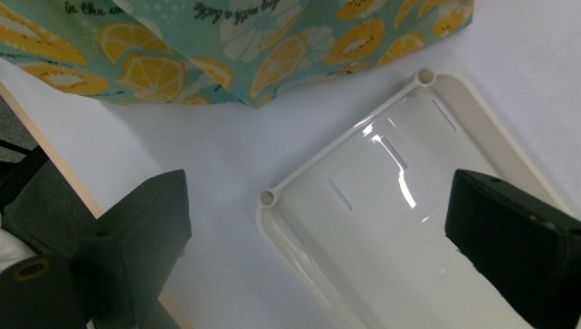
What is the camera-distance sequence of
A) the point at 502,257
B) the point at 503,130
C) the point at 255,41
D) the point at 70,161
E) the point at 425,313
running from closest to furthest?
the point at 502,257
the point at 255,41
the point at 503,130
the point at 425,313
the point at 70,161

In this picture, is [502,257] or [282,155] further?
[282,155]

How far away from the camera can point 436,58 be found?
27.1 centimetres

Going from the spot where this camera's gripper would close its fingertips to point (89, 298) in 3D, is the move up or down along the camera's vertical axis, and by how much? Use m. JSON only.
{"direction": "down", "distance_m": 0.021}

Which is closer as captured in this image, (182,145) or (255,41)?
(255,41)

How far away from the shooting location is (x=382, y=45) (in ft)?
0.749

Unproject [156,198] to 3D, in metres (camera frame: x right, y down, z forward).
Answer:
(-0.034, 0.009, 0.075)

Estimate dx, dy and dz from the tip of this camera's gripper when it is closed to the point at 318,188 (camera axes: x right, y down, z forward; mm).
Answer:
(18, 17, 169)

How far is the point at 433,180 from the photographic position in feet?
0.896

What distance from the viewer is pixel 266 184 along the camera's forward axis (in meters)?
0.286

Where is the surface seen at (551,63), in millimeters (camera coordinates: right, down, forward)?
(234, -90, 265)

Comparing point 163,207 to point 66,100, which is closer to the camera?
point 163,207

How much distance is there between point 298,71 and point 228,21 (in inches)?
3.73

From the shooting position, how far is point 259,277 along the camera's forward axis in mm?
288

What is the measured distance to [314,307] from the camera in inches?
11.21

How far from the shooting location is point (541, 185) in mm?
237

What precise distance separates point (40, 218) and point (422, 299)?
1.646ft

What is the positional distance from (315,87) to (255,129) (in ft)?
0.228

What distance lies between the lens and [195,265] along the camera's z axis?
0.293 m

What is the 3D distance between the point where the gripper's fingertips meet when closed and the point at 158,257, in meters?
0.059

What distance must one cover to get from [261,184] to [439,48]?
0.680ft

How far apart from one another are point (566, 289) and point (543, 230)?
0.012m

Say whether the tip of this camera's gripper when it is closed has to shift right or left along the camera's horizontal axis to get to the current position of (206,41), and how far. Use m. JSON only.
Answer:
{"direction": "left", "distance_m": 0.041}

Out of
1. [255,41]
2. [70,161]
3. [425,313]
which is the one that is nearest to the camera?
[255,41]

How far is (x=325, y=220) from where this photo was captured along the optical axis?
0.282 metres

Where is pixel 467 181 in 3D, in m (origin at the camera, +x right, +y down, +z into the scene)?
(0.052, 0.005, 0.087)

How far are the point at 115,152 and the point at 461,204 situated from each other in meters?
0.308
